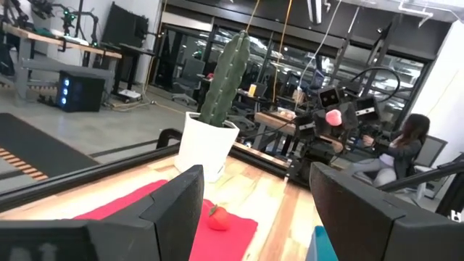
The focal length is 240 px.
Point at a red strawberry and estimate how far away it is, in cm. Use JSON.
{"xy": [218, 218], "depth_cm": 40.7}
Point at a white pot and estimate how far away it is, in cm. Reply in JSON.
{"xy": [206, 142], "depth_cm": 54.5}
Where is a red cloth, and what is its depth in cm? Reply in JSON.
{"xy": [220, 246], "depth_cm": 37.7}
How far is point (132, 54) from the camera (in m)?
3.906
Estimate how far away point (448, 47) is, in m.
3.873
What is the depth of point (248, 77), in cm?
492.9
